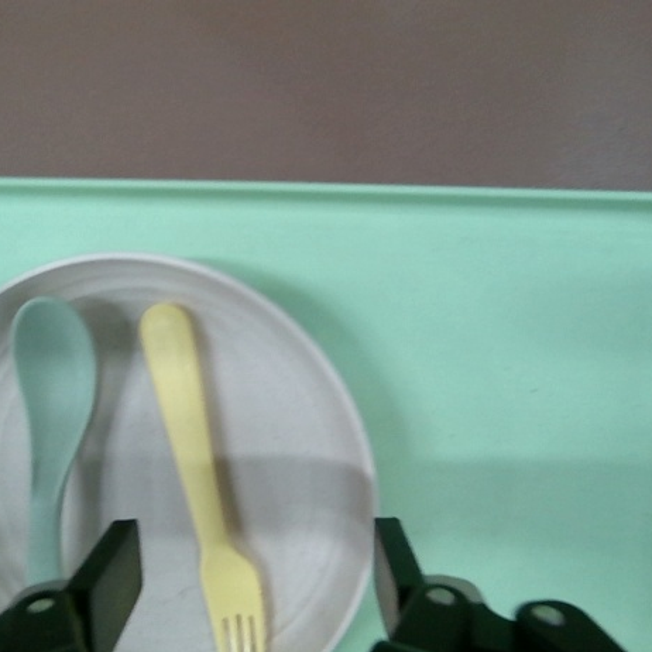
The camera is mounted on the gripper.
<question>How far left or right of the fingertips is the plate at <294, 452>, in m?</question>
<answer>right by 0.012 m</answer>
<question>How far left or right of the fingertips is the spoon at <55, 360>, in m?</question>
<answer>left by 0.086 m</answer>
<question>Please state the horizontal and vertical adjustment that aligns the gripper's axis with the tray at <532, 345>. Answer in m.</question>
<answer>right by 0.108 m and up by 0.051 m</answer>
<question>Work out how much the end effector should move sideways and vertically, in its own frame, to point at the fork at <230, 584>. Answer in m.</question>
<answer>left by 0.015 m and down by 0.052 m</answer>
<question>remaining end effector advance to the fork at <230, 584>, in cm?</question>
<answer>about 6.3 cm</answer>
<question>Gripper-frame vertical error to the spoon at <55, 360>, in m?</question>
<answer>up by 0.044 m</answer>
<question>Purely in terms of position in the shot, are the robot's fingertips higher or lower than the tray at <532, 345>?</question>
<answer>lower</answer>
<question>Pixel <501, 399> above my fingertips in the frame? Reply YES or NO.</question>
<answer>YES</answer>
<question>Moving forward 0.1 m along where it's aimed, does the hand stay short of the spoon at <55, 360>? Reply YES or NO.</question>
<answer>NO</answer>
